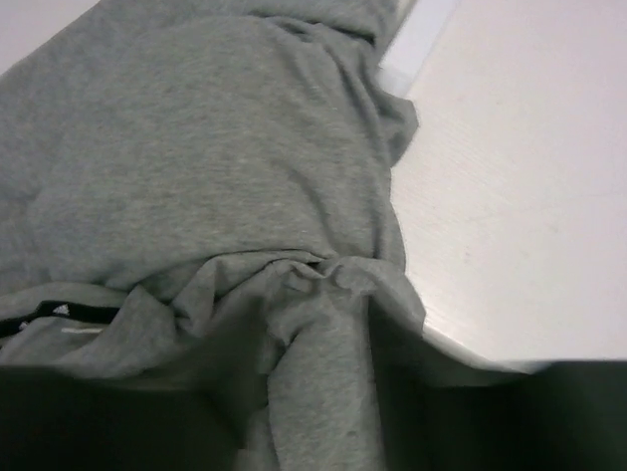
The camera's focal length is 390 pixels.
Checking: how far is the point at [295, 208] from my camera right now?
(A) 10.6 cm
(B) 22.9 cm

(B)

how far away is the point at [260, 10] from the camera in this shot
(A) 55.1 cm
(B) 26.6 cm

(B)

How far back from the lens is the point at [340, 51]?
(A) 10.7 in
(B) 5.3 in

(A)

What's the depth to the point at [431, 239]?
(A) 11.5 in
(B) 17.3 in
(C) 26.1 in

(A)

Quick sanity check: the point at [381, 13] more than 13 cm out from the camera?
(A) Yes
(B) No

(A)

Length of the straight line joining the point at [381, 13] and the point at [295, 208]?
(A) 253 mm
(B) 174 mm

(B)

